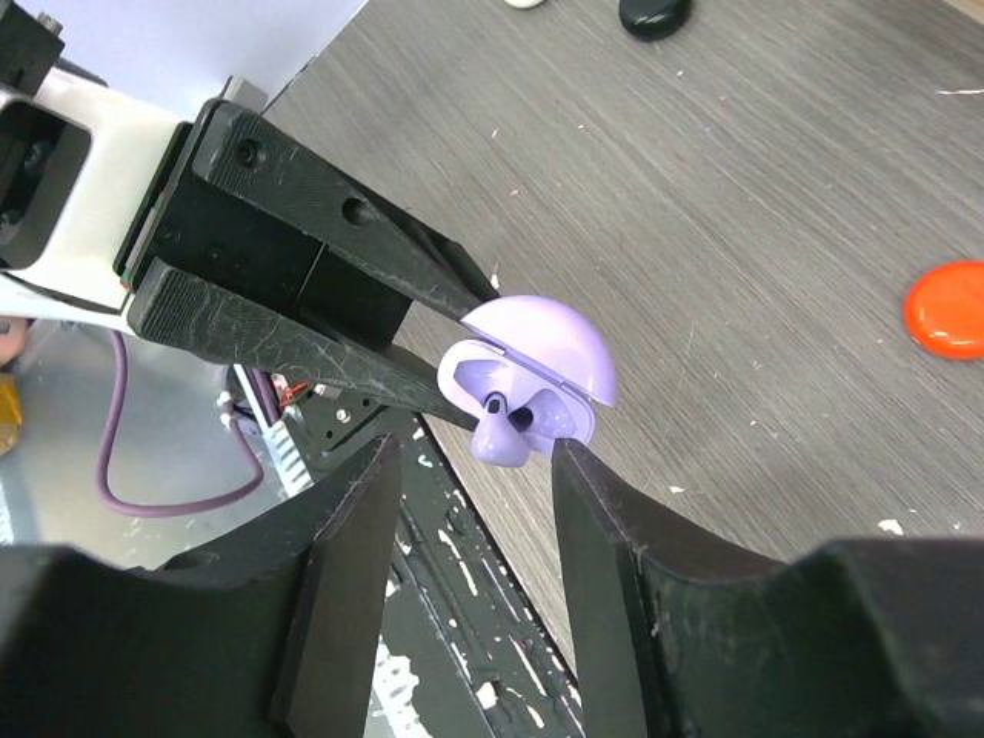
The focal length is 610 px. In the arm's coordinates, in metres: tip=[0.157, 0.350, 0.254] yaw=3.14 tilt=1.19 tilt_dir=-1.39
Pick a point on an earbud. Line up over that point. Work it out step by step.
Earbud: pixel (505, 438)
Where the gripper would land: (505, 457)
Offset right in the picture: about 0.000 m
Offset up in the picture: about 0.005 m
Picture right, in the arm's axes = (cos(yaw), sin(yaw)) = (cos(3.14), sin(3.14)) = (-1.000, 0.002)
Picture up, in the arm's axes = (-sin(yaw), cos(yaw)) = (-0.002, -1.000)
Move = offset right * picture right + offset up * picture up = 0.000 * (-1.000, 0.002) + 0.005 * (-0.002, -1.000) = (0.000, -0.005) m
New position = tip + move = (0.157, 0.350) + (0.000, -0.005) = (0.157, 0.345) m
Distance to move = sqrt(0.000^2 + (-0.005)^2) = 0.005 m
Already lined up (within 0.02 m)? 0.005 < 0.02, so yes
